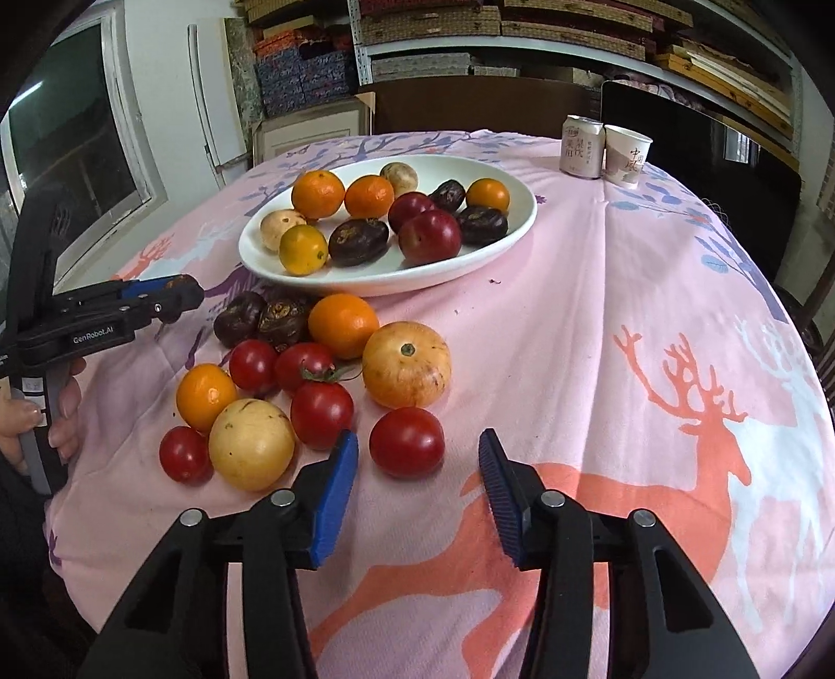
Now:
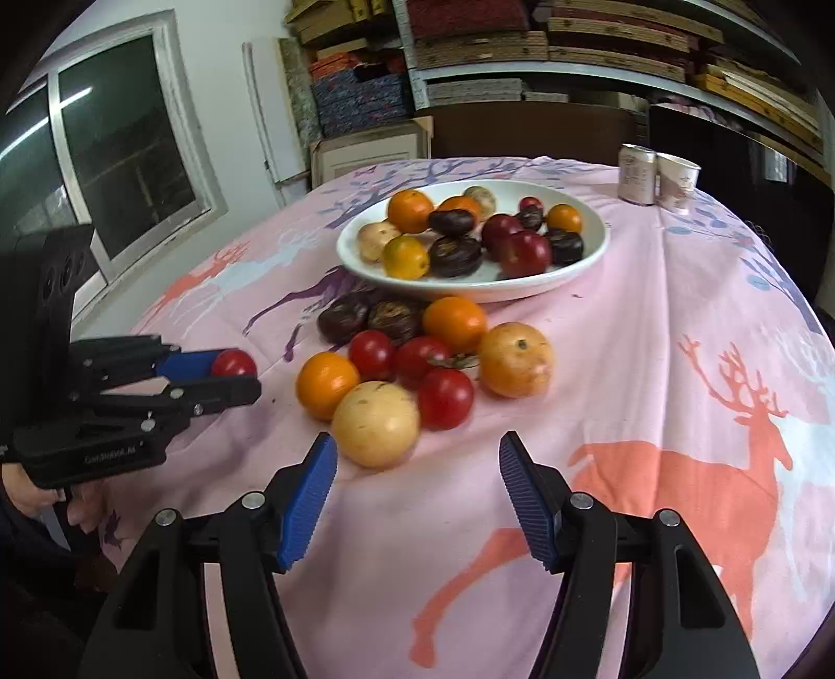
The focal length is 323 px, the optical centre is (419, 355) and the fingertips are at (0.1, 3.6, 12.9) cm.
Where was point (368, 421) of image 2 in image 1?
[235, 447]
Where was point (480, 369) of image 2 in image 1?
[363, 379]
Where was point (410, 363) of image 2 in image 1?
[289, 375]
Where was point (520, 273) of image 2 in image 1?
[423, 260]
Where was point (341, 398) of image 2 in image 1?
[214, 419]
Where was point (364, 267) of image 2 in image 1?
[261, 261]
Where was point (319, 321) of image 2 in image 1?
[215, 324]
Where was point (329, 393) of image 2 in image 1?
[205, 413]
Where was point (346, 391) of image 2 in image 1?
[219, 412]
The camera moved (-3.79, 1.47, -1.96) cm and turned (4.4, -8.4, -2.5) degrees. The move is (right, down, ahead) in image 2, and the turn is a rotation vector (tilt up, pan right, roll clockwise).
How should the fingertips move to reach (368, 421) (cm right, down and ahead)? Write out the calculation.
In image 1: (235, 447)
Lens distortion: too large to triangulate
Depth by eye: about 14.1 cm
Right of the camera = (x - centre x) * depth / focal length = (368 - 419) * 14.1 / 323 = -2.2 cm
Down from the camera = (y - centre y) * depth / focal length = (421 - 355) * 14.1 / 323 = 2.9 cm
Offset = (right, down, depth) - fingertips = (-2.2, 2.9, 14.1) - (0.1, 3.6, 12.9) = (-2.3, -0.7, 1.2) cm
Between the fingers? maybe
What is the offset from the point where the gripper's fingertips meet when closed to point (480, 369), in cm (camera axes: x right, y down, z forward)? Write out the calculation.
In image 1: (363, 379)
Lens distortion: small
With the camera's turn undone = (363, 379) rotated by (-4.4, 8.4, 2.5) degrees = (409, 402)
Disparity in x = 409 - 480 = -71 px
Pixels from centre = 409 - 419 = -10 px
Depth = (focal length * move right - pixels from centre * move ahead) / disparity = (323 * (-3.79) - (-10) * (-1.96)) / (-71) = (-1224.17 - 19.6) / (-71) = -1243.77 / (-71) = 17.5 cm
Right of the camera = (x - centre x) * depth / focal length = (480 - 419) * 17.5 / 323 = 3.3 cm
Down from the camera = (y - centre y) * depth / focal length = (369 - 355) * 17.5 / 323 = 0.8 cm
Offset = (right, down, depth) - fingertips = (3.3, 0.8, 17.5) - (0.1, 3.6, 12.9) = (3.2, -2.8, 4.6) cm
Between the fingers? no
